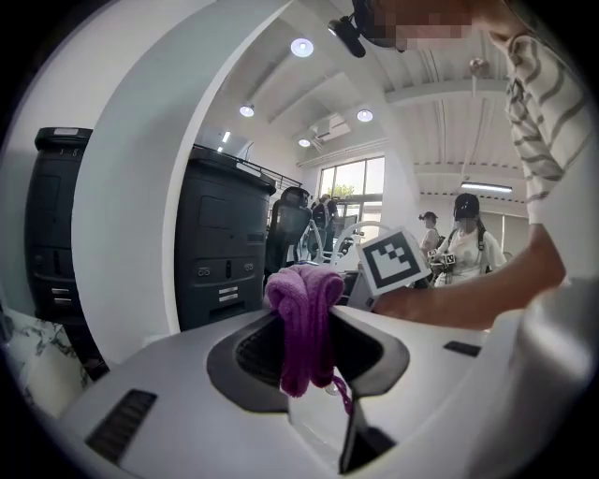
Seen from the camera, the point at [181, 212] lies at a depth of 0.42 meters.
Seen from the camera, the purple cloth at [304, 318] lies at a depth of 0.09 meters.
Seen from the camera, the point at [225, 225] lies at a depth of 0.56 meters.
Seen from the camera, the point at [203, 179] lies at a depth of 0.46 meters.
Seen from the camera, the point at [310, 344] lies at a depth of 0.08 meters.
